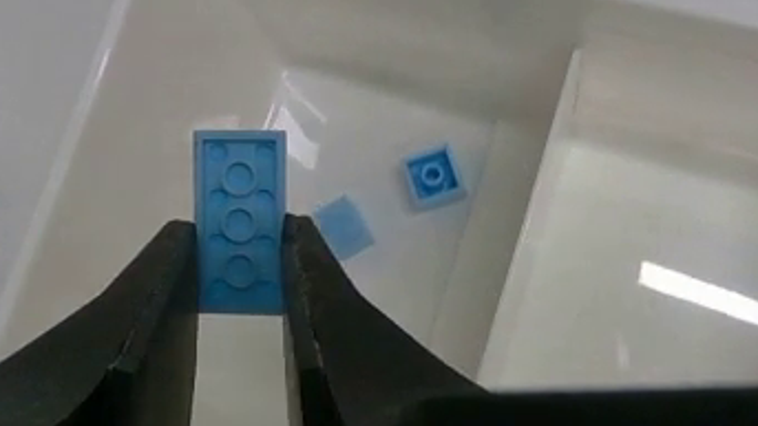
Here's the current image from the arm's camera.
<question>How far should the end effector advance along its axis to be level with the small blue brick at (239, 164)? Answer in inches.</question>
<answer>About 0.3 inches.</answer>
